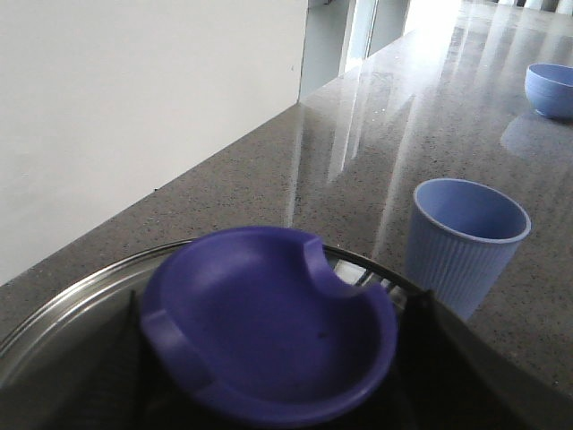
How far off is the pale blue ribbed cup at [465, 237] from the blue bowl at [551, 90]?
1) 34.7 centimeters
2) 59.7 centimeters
2
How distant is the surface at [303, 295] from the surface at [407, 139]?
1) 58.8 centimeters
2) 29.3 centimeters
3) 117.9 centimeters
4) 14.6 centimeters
1
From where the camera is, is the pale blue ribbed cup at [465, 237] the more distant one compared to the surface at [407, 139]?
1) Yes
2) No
2
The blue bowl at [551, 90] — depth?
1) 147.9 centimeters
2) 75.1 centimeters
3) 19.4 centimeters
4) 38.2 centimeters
2
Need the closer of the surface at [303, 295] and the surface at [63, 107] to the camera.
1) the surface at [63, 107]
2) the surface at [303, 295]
2
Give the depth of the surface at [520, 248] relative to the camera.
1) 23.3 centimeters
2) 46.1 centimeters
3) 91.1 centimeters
2
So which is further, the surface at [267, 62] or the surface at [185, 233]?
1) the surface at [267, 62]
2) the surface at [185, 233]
1
